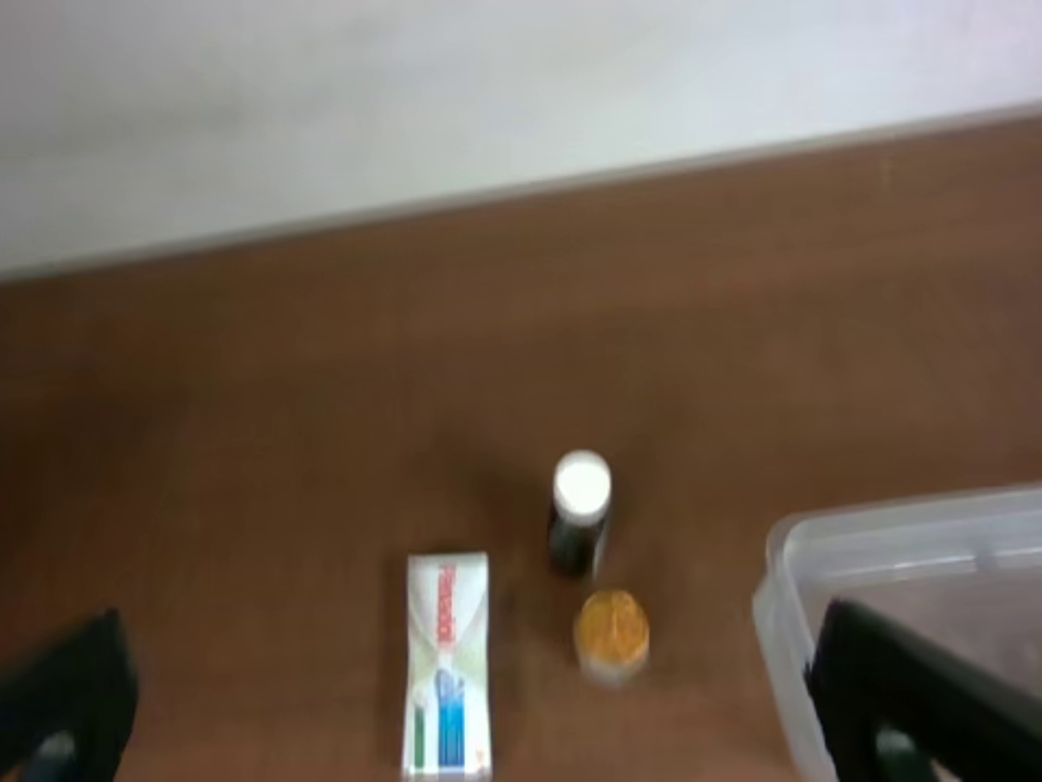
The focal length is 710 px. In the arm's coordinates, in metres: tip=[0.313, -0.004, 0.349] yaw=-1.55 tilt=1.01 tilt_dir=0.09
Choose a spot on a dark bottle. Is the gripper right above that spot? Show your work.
Dark bottle: at (580, 470)
Where the gripper would land: (546, 777)
Offset right in the picture ≈ 0.028 m
Offset up in the picture ≈ 0.140 m
Picture right, in the arm's axes = (cos(yaw), sin(yaw)) = (cos(-1.55), sin(-1.55)) = (0.021, -1.000)
Picture up, in the arm's axes = (-sin(yaw), cos(yaw)) = (1.000, 0.021)
Move = offset right × picture right + offset up × picture up = 0.028 × (0.021, -1.000) + 0.140 × (1.000, 0.021) = (0.141, -0.025) m
Goal = tip + move = (0.313, -0.004) + (0.141, -0.025) = (0.454, -0.029) m
Distance to move = √(0.141² + (-0.025)²) = 0.143 m
Lined up (within 0.02 m)? 0.143 ≥ 0.02, so no
